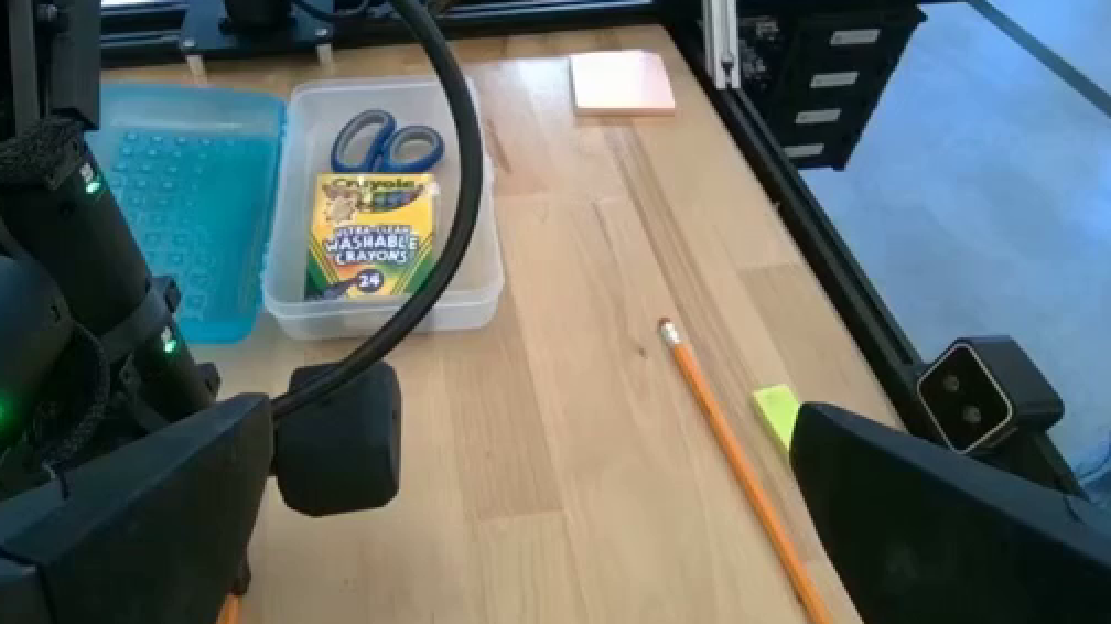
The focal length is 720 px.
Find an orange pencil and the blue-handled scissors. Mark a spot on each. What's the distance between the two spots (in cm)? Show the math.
Orange pencil: pixel (812, 603), depth ≈ 30.9 cm
Blue-handled scissors: pixel (378, 146), depth ≈ 50.6 cm
Gap across the image ≈ 32.5 cm
Depth gap = 50.6 - 30.9 = 19.7 cm
Straight-line distance = √(gap across the image² + depth gap²) = √(32.5² + 19.7²) = 38.0 cm
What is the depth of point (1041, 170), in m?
1.755
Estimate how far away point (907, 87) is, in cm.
200.1
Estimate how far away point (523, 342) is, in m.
0.408
